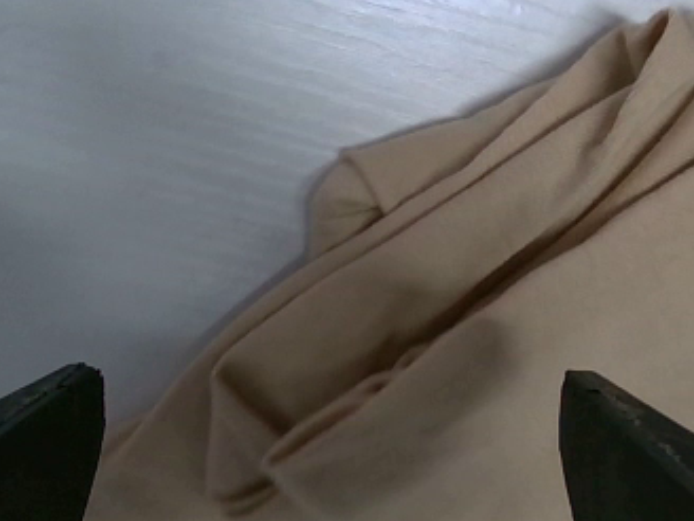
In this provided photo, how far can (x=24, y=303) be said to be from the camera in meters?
0.177

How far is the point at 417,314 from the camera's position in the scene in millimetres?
189

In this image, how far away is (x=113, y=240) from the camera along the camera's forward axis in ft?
0.576

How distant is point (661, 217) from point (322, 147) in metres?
0.077

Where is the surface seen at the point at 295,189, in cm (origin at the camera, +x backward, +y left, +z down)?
(-17.9, 1.1, -1.5)

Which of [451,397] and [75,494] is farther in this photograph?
[451,397]

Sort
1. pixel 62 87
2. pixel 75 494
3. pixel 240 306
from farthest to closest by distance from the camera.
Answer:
pixel 240 306, pixel 62 87, pixel 75 494

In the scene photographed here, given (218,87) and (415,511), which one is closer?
(218,87)

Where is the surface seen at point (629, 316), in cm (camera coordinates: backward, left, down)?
(-19.3, -6.6, 1.3)

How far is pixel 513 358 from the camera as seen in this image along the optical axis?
186 millimetres

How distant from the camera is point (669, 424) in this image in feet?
0.367

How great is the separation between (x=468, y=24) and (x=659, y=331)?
0.085 meters

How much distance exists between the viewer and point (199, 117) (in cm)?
17.1

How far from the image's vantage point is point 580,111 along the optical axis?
0.181m

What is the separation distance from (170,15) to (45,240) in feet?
0.173

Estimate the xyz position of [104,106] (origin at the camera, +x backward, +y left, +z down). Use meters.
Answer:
(-0.167, 0.048, -0.030)

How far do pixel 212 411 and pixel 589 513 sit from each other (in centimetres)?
9.0

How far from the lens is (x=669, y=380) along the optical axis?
0.202m

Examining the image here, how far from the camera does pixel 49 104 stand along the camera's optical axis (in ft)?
0.539

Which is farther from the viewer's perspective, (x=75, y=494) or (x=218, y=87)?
(x=218, y=87)

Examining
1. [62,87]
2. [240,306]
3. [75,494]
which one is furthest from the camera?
[240,306]

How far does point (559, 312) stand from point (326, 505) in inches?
2.72

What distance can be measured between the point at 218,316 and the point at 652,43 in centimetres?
11.1
